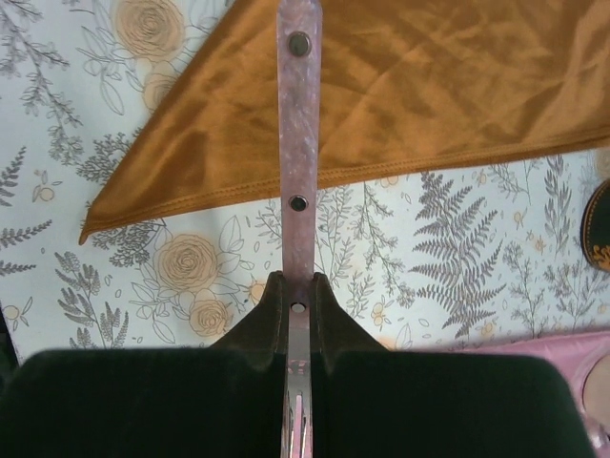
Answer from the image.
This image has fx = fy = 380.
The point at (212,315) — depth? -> 25.9 cm
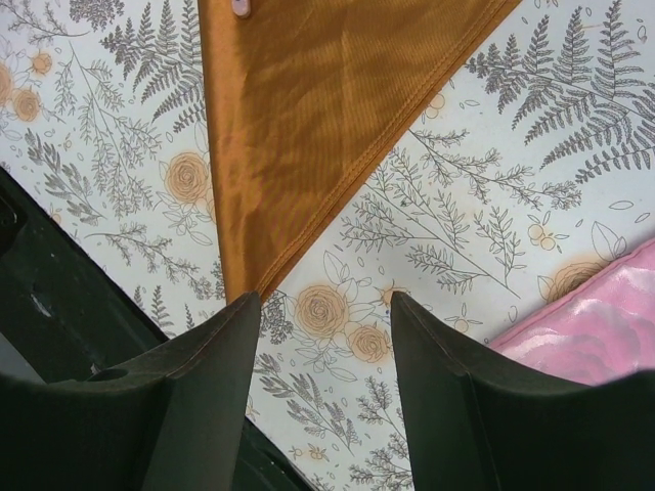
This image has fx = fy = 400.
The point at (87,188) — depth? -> 34.1 cm
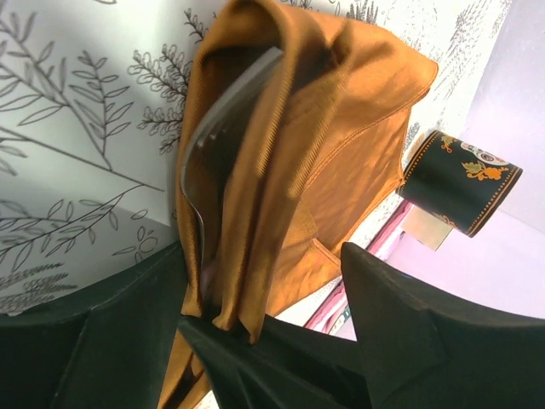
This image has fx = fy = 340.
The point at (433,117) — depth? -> 39.2 cm
